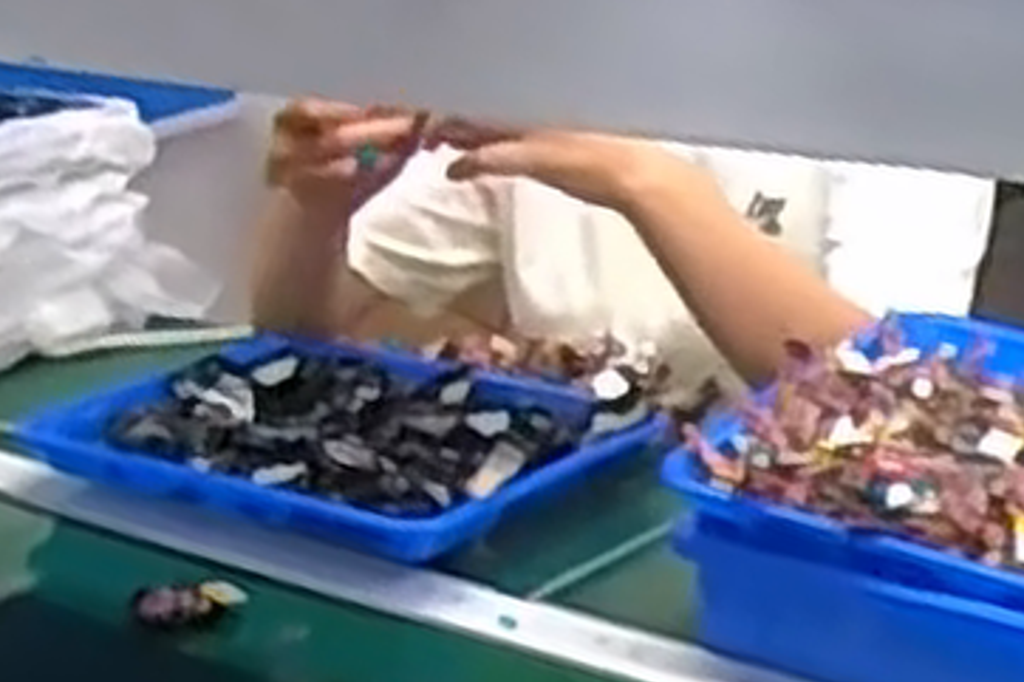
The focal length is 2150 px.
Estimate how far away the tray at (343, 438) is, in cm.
122.8
